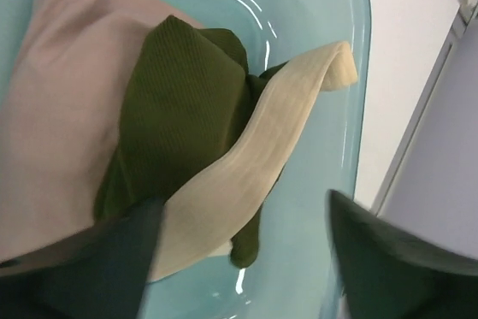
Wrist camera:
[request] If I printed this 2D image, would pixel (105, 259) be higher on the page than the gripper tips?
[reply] no
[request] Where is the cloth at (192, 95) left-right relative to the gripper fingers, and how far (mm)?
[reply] 27 left
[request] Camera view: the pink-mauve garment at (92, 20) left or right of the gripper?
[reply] left
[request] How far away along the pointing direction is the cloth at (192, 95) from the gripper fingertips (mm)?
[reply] 52
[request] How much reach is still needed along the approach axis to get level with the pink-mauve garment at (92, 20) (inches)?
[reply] 3.9
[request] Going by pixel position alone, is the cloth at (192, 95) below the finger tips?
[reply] no
